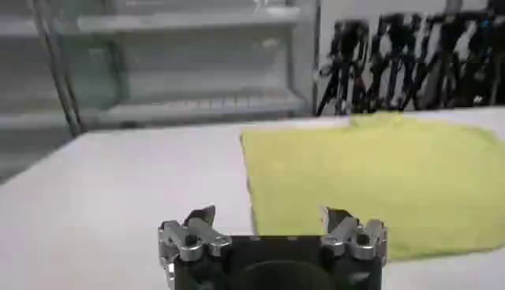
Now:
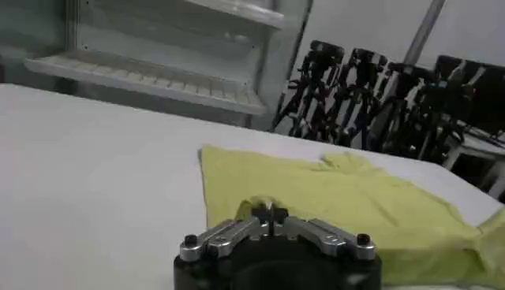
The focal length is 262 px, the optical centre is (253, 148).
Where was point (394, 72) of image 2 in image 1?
[435, 26]
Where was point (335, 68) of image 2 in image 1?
[363, 41]
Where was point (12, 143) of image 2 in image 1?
[102, 171]
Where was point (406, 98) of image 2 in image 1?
[456, 49]
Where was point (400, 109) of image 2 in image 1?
[452, 63]
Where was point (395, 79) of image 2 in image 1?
[438, 32]
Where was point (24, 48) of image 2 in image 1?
[96, 105]
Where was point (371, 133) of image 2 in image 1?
[425, 98]
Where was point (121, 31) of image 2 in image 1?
[162, 69]
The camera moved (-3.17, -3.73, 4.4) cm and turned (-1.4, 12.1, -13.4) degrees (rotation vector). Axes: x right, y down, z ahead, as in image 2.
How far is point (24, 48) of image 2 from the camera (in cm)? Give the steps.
Match in image 1: (96, 105)
Lens distortion: small
Without the rotation = (96, 105) rotated by (1.4, -12.1, 13.4) degrees = (26, 42)
Parallax in y = 42 − 48 = -6 px, too small to triangulate
Estimated depth ≈ 92.0 cm
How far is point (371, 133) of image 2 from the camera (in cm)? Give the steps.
Match in image 1: (425, 98)
Lens distortion: small
Without the rotation = (425, 98) rotated by (1.4, -12.1, 13.4) degrees = (362, 128)
Parallax in x = 362 − 371 = -9 px, too small to triangulate
Estimated depth ≈ 158.1 cm
